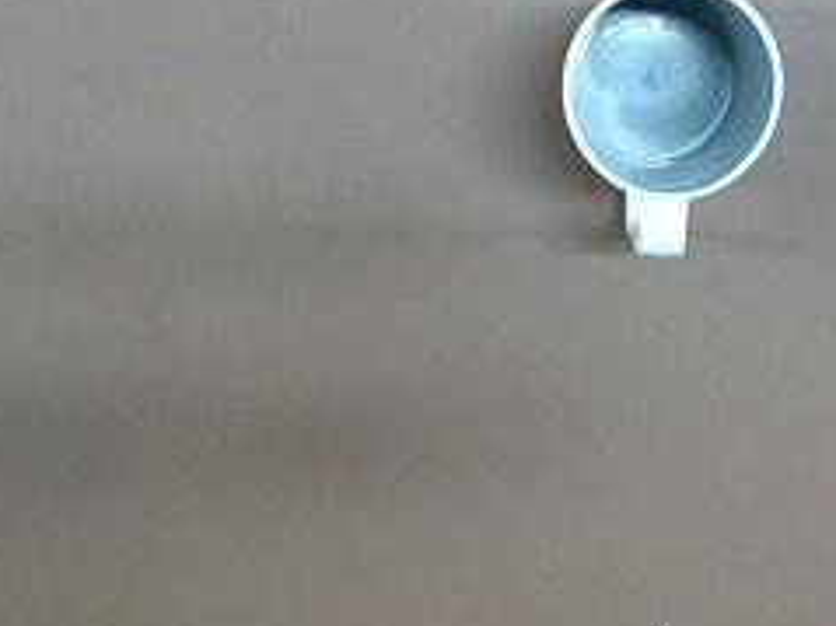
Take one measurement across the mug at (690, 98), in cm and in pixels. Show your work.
Real size ~ 8.9 cm
Opposite edges: (584, 158), (776, 50)
Size in the image = sqrt((776 - 584)**2 + (158 - 50)**2) = 220 px
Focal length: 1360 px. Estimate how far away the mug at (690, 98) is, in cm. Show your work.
Distance from the camera = focal length * real size / size in the image = 1360 * 8.9 / 220 = 55.0 cm
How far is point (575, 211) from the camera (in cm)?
60.5
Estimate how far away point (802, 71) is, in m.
0.594
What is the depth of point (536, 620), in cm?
63.9
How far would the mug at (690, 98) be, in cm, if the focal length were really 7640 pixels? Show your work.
Distance from the camera = focal length * real size / size in the image = 7640 * 8.9 / 220 = 309.1 cm
